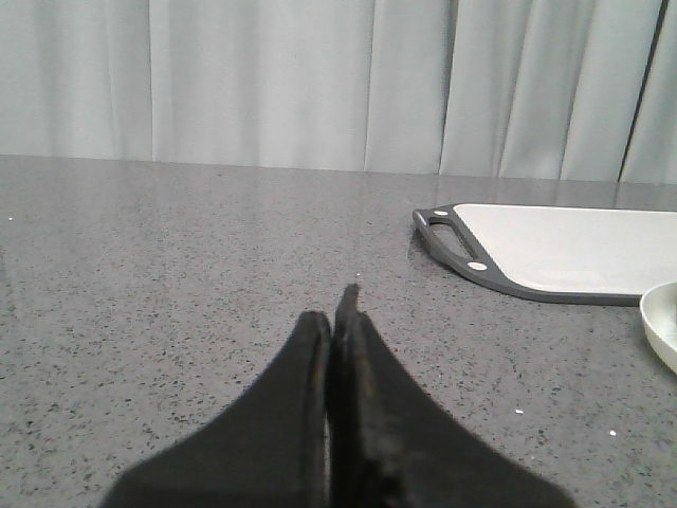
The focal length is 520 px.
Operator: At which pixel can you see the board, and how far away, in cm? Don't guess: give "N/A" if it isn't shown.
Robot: (571, 249), 48.5 cm
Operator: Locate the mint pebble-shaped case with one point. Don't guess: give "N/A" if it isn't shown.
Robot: N/A
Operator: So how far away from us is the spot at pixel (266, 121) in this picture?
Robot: roughly 75.5 cm
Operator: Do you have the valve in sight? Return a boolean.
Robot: false
